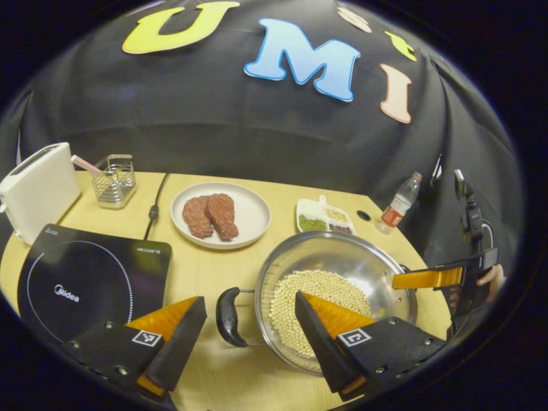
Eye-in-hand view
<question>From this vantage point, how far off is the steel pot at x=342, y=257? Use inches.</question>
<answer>Somewhere near 13 inches.</answer>
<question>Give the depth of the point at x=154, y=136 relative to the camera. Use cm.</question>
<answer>Close to 42 centimeters.</answer>
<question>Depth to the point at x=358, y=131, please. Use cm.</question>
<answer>The depth is 59 centimeters.</answer>
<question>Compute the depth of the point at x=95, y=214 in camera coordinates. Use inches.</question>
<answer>It's 10 inches away.</answer>
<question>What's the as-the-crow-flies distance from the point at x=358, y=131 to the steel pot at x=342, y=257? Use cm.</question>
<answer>Somewhere around 54 centimeters.</answer>
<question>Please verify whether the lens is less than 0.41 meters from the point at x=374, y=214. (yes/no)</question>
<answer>no</answer>
